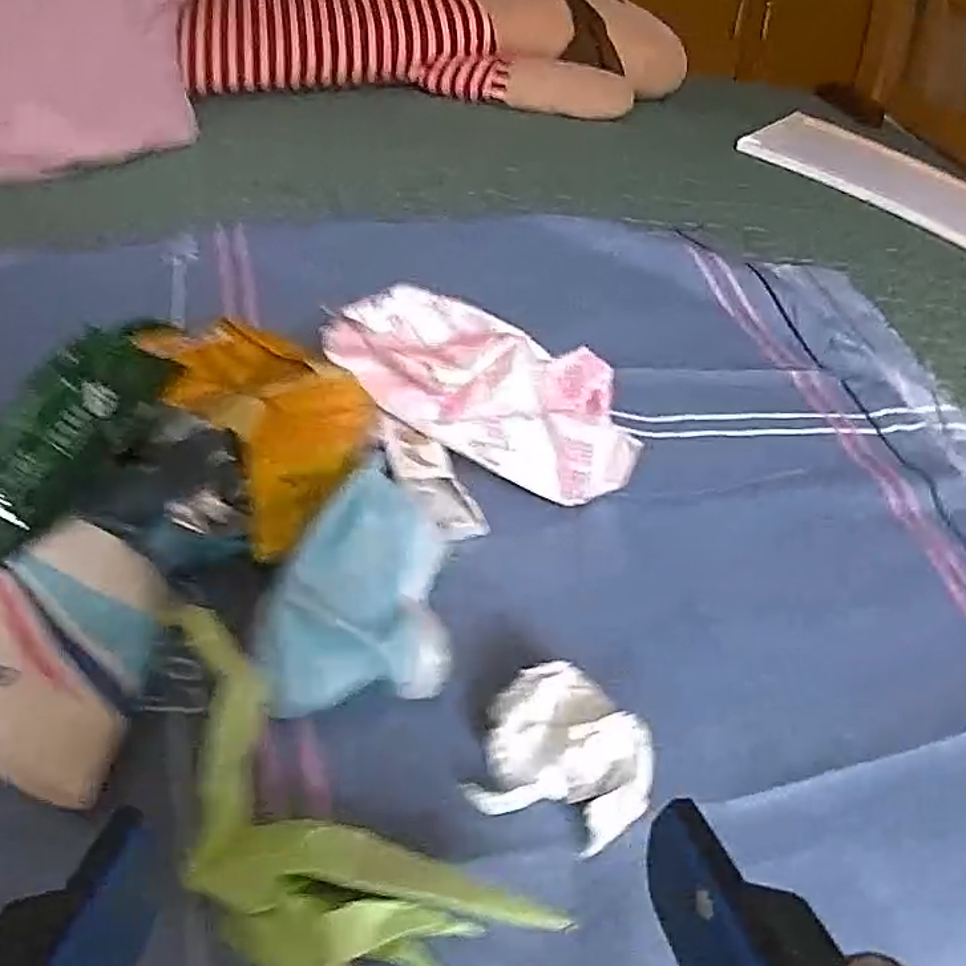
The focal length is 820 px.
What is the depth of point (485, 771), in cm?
27.2
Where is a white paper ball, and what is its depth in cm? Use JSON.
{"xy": [565, 744], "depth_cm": 24.9}
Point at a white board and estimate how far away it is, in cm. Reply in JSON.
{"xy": [925, 207], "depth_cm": 81.2}
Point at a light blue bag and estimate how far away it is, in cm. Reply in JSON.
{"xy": [354, 593], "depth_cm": 26.4}
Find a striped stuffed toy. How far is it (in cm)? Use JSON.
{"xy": [419, 43], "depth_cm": 84.3}
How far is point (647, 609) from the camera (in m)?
0.325
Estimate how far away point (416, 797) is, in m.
0.264
